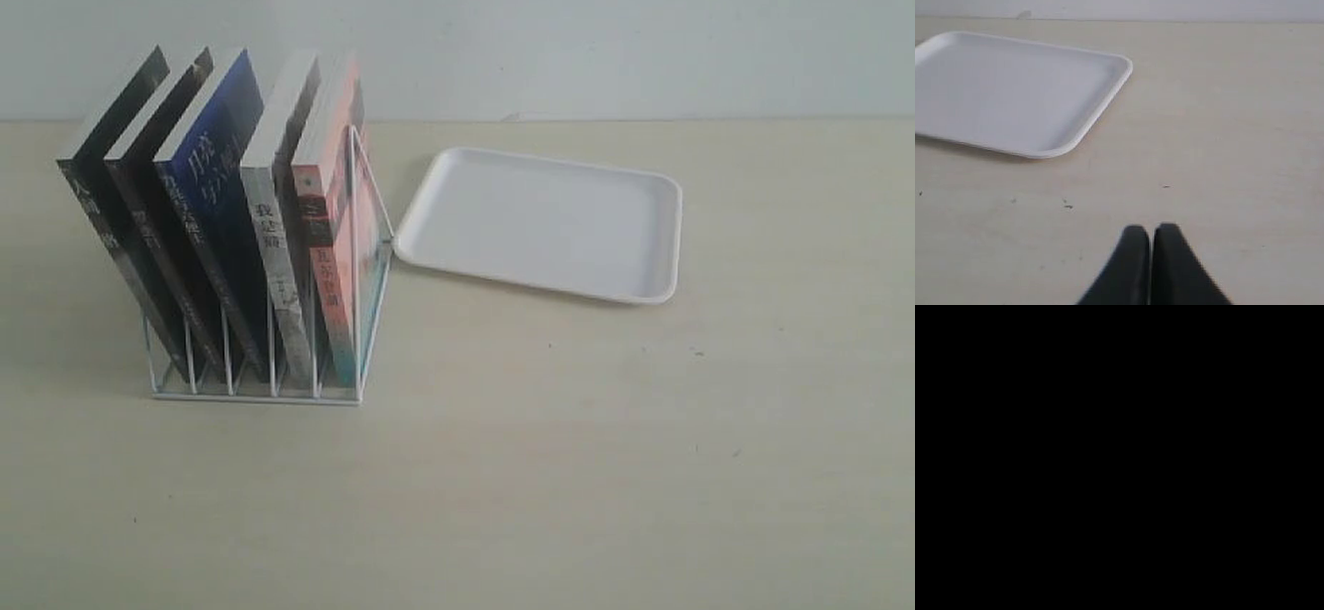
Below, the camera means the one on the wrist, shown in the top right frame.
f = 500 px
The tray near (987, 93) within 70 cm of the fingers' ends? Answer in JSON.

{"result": true}

